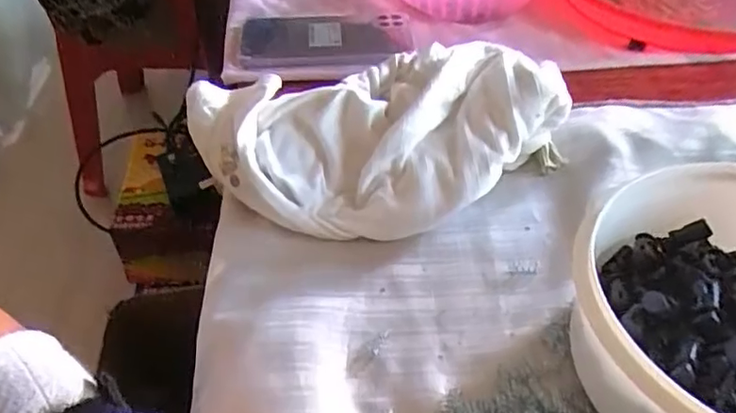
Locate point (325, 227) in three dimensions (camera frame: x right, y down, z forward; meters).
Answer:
(-0.028, 0.014, 0.378)

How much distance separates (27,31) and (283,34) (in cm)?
96.3

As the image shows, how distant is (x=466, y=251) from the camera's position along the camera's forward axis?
380 mm

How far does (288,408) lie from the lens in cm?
28.9

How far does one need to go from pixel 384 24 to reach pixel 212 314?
38.2 cm

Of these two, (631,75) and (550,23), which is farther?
(550,23)

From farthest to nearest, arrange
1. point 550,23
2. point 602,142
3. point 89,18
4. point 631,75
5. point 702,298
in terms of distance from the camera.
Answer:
point 89,18, point 550,23, point 631,75, point 602,142, point 702,298

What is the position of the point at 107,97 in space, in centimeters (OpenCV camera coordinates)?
(-45.2, -19.0, 95.7)

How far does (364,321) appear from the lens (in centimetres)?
34.0

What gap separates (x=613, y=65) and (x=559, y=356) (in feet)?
1.071

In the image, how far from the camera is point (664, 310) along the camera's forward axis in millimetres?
276

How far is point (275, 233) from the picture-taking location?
1.262 feet

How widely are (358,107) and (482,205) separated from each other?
10.9 cm

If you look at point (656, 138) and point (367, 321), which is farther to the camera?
point (656, 138)

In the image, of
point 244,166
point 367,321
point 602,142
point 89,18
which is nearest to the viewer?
point 367,321

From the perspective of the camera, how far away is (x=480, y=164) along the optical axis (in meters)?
0.382

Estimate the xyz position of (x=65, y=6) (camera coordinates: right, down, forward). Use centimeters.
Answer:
(-43.0, -28.5, 77.6)

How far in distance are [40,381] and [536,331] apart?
25.9 cm

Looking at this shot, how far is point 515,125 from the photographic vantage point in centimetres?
38.1

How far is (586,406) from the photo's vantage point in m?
0.301

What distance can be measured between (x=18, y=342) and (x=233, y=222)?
154 mm

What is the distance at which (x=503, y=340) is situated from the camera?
331 millimetres

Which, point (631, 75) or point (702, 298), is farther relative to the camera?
point (631, 75)
